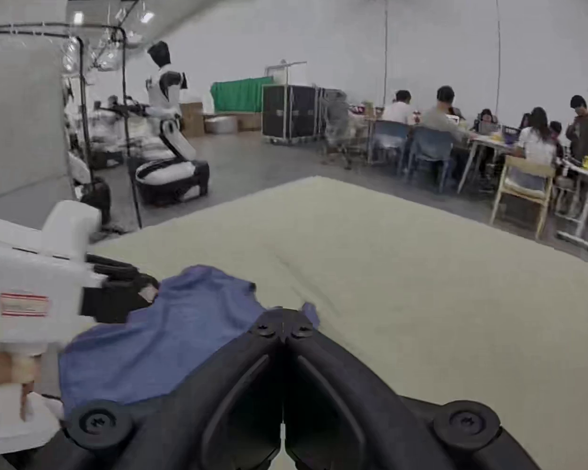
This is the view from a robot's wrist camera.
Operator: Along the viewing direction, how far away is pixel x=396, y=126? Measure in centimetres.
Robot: Roughly 294.4 centimetres
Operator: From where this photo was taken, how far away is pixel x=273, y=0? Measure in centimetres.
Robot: Roughly 607.9 centimetres
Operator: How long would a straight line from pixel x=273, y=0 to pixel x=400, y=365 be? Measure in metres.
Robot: Roughly 9.341 metres
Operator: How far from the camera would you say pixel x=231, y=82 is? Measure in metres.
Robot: Roughly 7.539 metres
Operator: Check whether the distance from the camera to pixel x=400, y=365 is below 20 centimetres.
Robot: No
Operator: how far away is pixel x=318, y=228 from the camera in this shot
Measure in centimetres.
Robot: Roughly 99.2 centimetres
